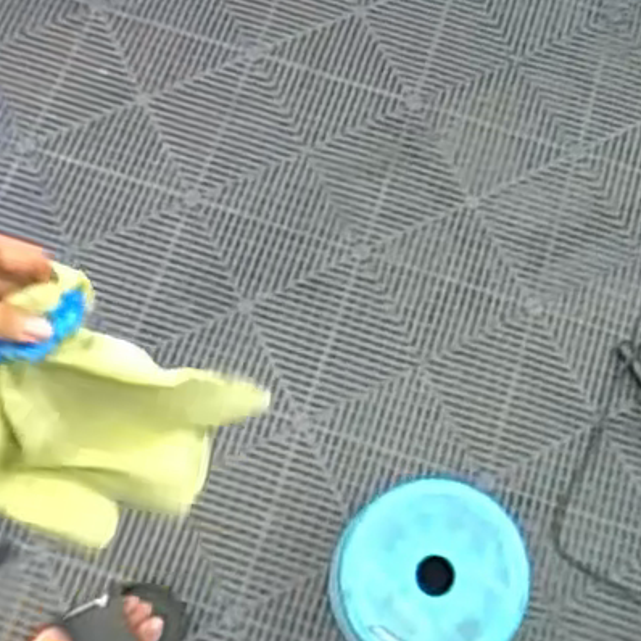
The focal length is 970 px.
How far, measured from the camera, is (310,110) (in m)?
1.605

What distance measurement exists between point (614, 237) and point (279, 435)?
61.6 centimetres

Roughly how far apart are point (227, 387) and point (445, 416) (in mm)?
703

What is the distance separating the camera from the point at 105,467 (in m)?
0.814

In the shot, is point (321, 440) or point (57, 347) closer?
point (57, 347)

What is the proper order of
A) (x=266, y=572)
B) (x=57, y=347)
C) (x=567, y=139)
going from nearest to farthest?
(x=57, y=347) < (x=266, y=572) < (x=567, y=139)

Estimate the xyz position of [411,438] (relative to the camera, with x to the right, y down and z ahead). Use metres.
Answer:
(0.136, 0.173, 1.438)

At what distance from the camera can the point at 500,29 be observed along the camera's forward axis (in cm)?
164.5

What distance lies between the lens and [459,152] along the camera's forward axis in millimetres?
1579

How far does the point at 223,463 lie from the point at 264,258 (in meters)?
0.320

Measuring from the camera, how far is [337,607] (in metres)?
1.375

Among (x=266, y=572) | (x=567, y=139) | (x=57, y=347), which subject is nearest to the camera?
(x=57, y=347)

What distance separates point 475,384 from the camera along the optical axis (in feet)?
4.815

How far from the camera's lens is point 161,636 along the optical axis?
1.331m

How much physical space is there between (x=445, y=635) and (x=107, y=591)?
0.481 m

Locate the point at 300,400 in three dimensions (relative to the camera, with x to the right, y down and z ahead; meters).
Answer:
(-0.027, 0.117, 1.463)

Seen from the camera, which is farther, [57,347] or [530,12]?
[530,12]

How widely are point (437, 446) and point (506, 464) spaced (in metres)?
0.104

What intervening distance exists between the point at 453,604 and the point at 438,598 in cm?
1.9

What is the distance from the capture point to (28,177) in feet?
5.208

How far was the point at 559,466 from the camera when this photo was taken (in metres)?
1.426

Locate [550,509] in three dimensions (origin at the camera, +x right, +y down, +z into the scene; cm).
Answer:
(33.5, 27.4, 140.8)
